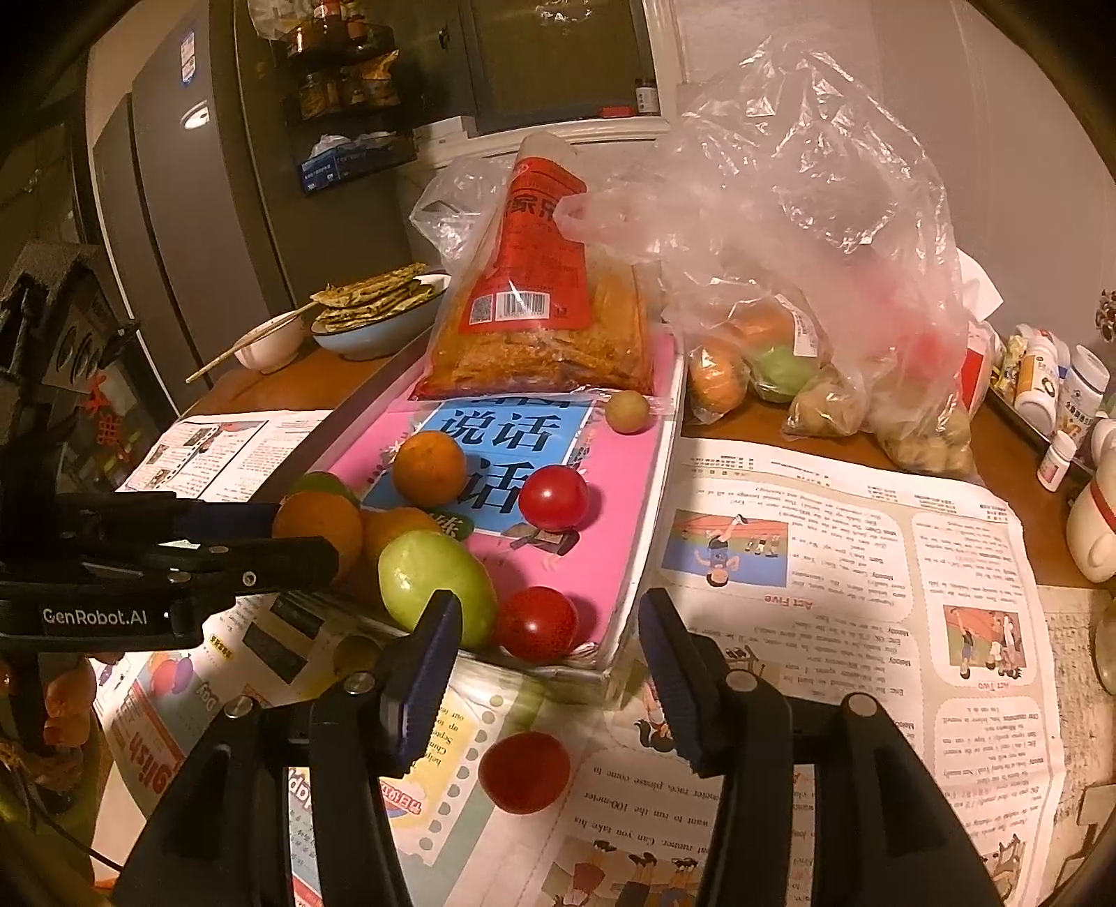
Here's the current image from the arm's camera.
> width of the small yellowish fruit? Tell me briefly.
For the small yellowish fruit, the width is 2.8cm.
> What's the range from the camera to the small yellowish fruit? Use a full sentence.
The small yellowish fruit appears at a camera distance of 24.6cm.
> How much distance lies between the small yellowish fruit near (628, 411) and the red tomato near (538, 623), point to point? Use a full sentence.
Taking depth into account, the small yellowish fruit and the red tomato are 14.6cm apart.
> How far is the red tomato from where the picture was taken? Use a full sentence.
From where the picture was taken, the red tomato is about 14.3cm away.
